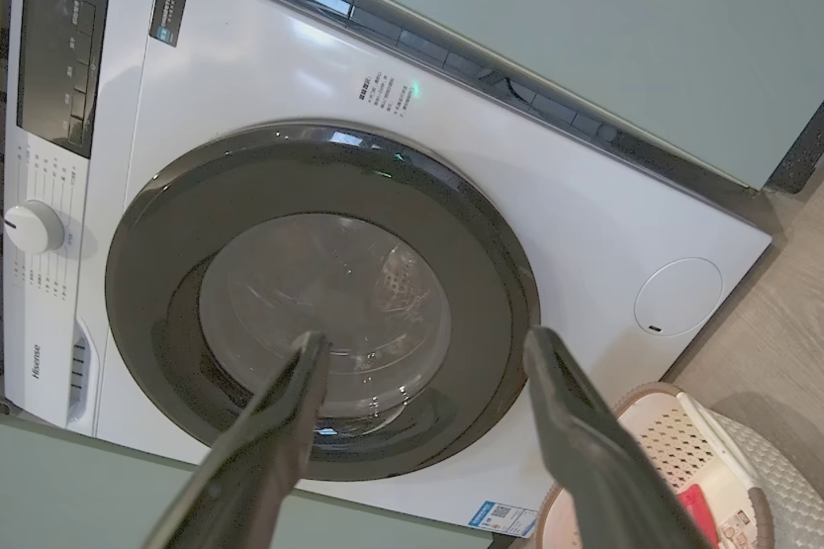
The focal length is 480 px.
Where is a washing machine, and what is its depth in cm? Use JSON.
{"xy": [271, 187], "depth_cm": 46.8}
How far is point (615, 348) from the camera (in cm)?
63.1
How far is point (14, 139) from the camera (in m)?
0.467
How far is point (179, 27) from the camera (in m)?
0.425
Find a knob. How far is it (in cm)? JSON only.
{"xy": [34, 227], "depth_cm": 49.3}
